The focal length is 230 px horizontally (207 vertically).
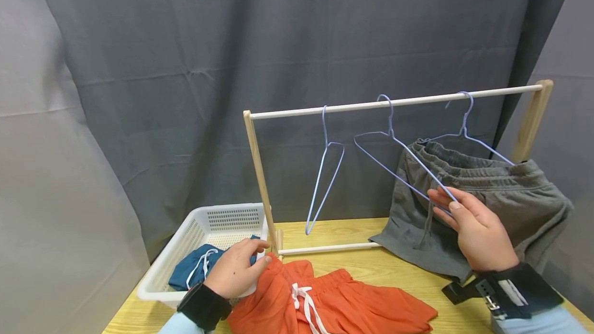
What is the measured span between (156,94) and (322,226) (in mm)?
663

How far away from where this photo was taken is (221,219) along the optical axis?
791mm

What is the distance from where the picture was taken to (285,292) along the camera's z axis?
0.477 m

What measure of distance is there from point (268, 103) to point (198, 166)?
30.6 centimetres

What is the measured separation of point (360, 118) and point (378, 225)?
38.4 centimetres

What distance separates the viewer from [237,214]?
784 mm

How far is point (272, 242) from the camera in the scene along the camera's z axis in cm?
62.8

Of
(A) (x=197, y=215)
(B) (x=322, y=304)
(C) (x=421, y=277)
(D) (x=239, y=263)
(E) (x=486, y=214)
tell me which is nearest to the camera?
(E) (x=486, y=214)

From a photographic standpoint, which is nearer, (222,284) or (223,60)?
(222,284)

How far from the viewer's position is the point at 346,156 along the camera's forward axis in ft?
2.409

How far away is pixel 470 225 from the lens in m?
0.339

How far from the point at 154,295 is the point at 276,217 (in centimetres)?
39.1

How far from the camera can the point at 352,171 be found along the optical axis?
2.468 feet

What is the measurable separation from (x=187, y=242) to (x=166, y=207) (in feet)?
0.503

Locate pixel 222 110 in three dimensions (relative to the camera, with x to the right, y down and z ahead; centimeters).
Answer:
(-21.6, -18.2, 66.8)

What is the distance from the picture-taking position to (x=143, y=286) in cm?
51.1

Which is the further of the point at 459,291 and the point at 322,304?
the point at 322,304

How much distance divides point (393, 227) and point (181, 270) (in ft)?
2.000

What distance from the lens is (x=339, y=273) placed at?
575 mm

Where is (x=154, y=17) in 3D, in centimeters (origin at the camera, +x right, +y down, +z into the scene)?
(-34.1, -39.7, 54.2)

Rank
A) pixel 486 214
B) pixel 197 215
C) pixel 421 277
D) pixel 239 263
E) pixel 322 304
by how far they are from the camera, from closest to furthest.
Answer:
pixel 486 214 → pixel 239 263 → pixel 322 304 → pixel 421 277 → pixel 197 215

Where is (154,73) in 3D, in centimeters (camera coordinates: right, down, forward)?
(-36.8, -26.9, 58.8)

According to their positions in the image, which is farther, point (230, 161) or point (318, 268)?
point (230, 161)
